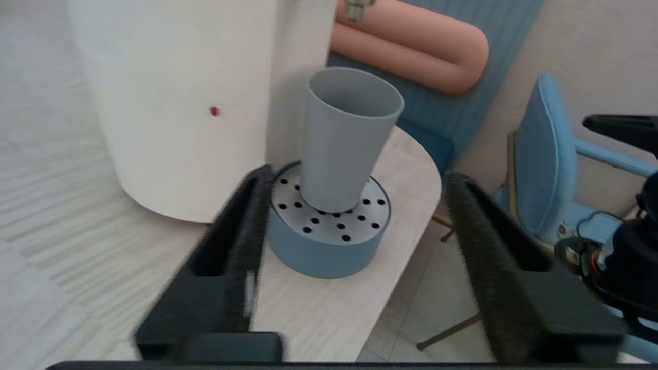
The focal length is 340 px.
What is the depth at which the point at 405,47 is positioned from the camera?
1.100 metres

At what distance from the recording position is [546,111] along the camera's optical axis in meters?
0.702

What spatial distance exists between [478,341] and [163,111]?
121.7cm

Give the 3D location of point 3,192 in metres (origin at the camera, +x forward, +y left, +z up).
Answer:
(0.325, 0.321, -0.005)

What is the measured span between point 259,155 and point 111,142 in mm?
131

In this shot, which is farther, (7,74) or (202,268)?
(7,74)

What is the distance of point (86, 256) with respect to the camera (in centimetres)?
28.9

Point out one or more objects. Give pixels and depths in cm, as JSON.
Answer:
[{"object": "grey-blue cup", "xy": [347, 139], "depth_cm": 24.8}, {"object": "round blue perforated drip tray", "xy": [329, 251], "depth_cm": 28.9}]

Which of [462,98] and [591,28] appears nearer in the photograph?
[591,28]

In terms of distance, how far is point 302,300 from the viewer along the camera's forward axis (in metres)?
0.295

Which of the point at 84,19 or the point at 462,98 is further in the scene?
the point at 462,98

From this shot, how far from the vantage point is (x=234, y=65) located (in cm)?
22.5

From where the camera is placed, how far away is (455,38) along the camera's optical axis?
1031 millimetres

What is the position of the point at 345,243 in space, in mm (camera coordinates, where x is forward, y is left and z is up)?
(287, -13, -47)

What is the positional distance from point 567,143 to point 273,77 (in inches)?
24.57

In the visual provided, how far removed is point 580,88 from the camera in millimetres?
1030

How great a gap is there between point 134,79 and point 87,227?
167 millimetres

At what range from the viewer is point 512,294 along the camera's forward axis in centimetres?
7.5
